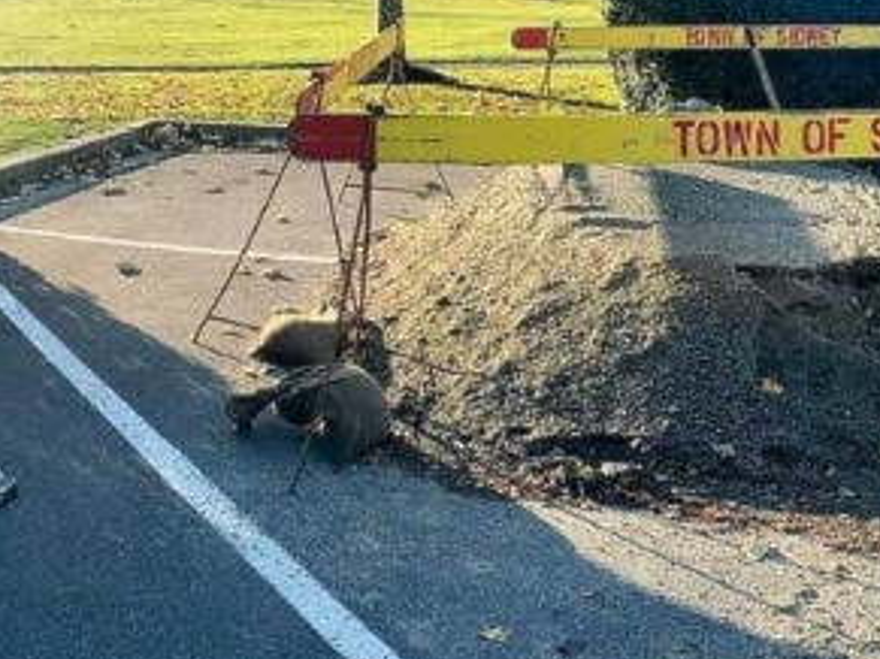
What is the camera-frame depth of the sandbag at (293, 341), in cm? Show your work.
Edges: (256, 340), (345, 342)
Physical span across the line of sight ~ 37.1 cm
Span in pixels = sqrt((345 - 256)**2 + (342 - 340)**2) = 89 px
Focal length ~ 1430 px
Depth = focal length * physical span / span in pixels = 1430 * 37.1 / 89 = 596.1 cm
